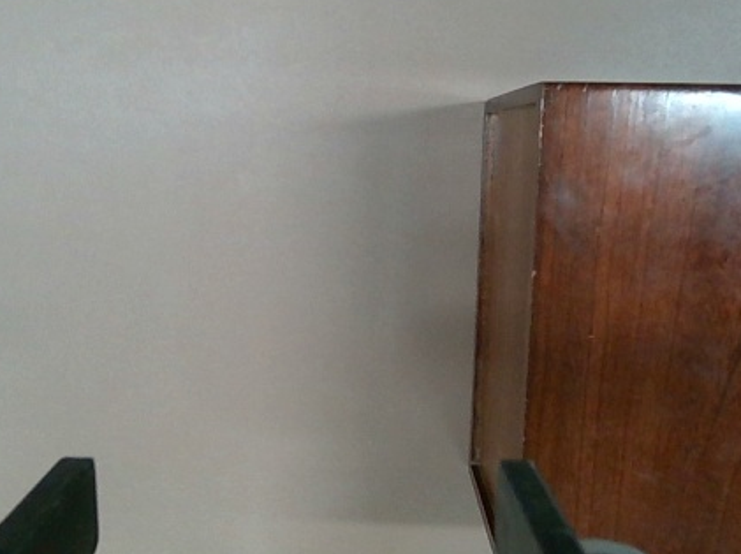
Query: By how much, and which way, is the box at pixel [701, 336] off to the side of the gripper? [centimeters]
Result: Estimate: 22.8 cm right.
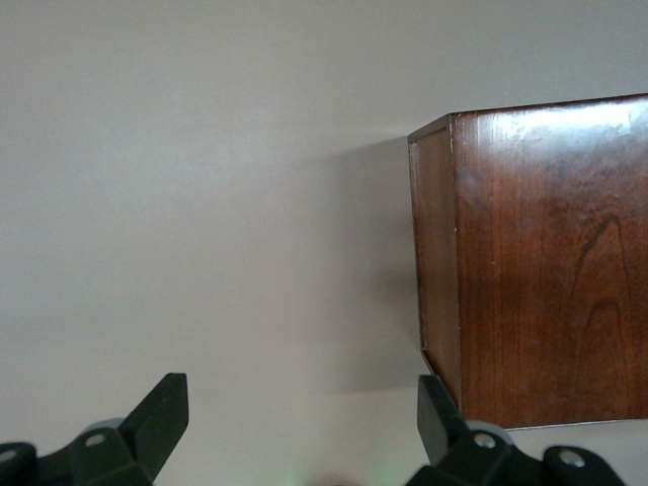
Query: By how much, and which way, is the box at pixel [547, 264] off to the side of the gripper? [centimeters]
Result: Estimate: 23.4 cm right.
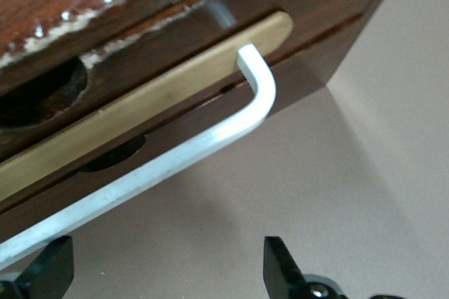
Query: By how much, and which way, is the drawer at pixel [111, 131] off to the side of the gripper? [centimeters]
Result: Estimate: 2.4 cm left.
